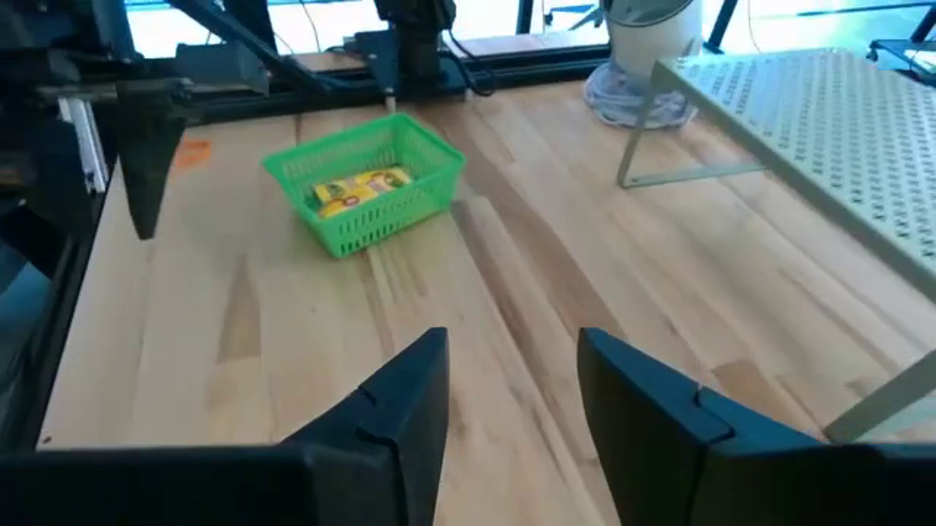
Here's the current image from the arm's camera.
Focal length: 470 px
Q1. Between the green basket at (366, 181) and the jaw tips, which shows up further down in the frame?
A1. the jaw tips

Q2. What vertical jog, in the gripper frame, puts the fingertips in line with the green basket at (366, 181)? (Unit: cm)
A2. down 3.2 centimeters

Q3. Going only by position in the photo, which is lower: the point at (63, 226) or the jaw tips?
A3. the jaw tips

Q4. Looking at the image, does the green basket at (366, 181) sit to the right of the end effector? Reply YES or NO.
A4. NO

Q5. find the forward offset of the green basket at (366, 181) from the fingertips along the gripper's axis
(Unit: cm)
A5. 36.0 centimeters

